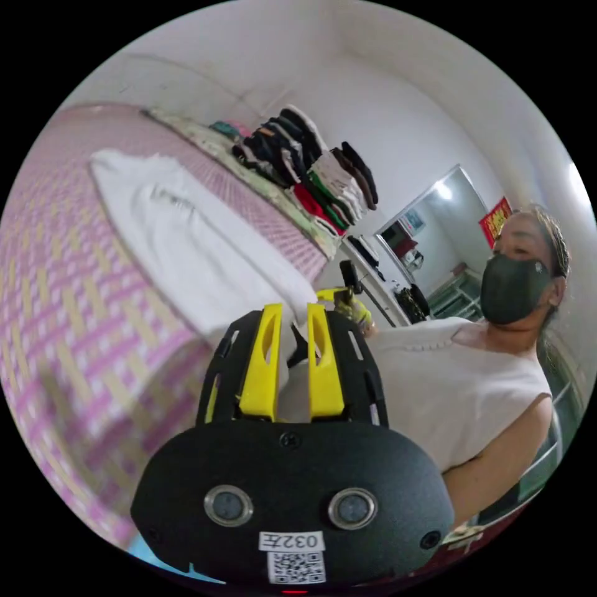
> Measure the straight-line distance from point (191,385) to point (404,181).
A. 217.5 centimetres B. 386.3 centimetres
A. 217.5 centimetres
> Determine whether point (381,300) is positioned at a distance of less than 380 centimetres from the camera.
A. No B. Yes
B. Yes
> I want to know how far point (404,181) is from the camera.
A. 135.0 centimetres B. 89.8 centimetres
A. 135.0 centimetres
